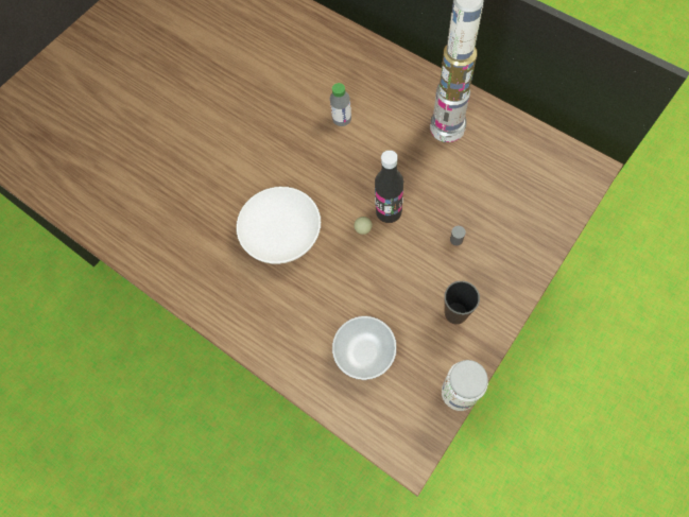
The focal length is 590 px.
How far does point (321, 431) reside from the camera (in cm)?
199.0

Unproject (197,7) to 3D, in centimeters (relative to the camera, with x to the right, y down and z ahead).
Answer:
(-39.6, -67.8, 160.5)

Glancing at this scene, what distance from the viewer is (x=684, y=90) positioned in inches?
94.54

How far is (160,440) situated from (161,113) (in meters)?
1.12

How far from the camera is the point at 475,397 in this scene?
1.03 metres

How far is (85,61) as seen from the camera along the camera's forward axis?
155.8 centimetres

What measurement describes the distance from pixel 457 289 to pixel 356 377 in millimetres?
266

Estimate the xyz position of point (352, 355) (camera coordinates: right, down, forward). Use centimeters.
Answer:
(1.8, 19.8, 121.7)

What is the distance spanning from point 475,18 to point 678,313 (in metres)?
1.52

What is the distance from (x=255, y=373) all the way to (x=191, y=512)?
95.9 cm

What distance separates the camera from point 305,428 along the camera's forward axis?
2.00 meters

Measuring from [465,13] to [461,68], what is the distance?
0.456 feet

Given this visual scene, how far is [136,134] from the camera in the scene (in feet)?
4.79

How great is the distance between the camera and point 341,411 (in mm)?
1181

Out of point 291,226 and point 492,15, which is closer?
point 291,226

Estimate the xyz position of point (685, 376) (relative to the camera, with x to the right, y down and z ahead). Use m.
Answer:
(1.161, 0.402, 1.974)

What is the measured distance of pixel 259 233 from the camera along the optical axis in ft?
4.38

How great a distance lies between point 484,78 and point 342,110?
0.49 metres

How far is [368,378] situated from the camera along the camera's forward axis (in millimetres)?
1155

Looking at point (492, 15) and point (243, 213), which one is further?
point (492, 15)
